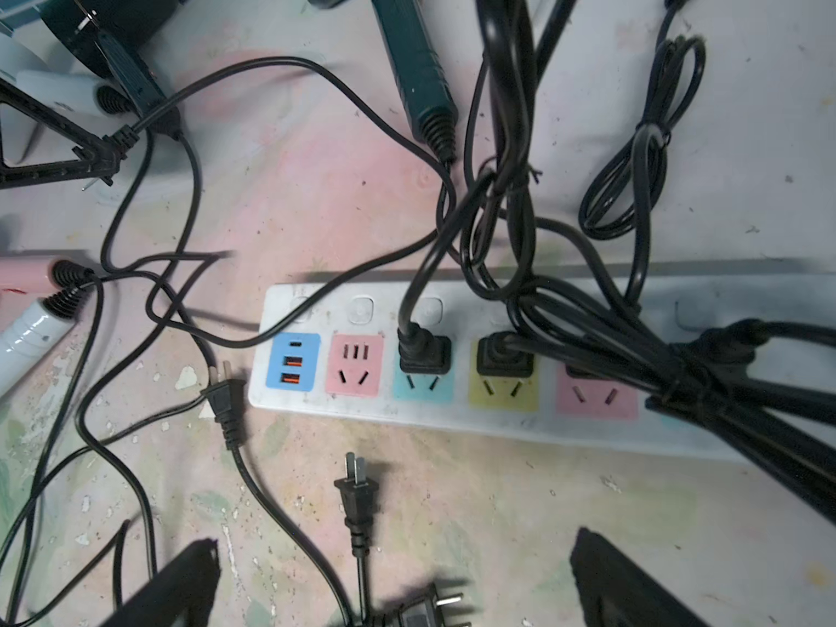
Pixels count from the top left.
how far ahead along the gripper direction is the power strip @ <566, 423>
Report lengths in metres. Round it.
Roughly 0.08 metres.

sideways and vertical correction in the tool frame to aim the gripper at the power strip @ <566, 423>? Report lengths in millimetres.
You'd move 85 millimetres to the right and 24 millimetres down.

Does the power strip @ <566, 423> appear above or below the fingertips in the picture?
In the picture, the power strip @ <566, 423> is above the fingertips.

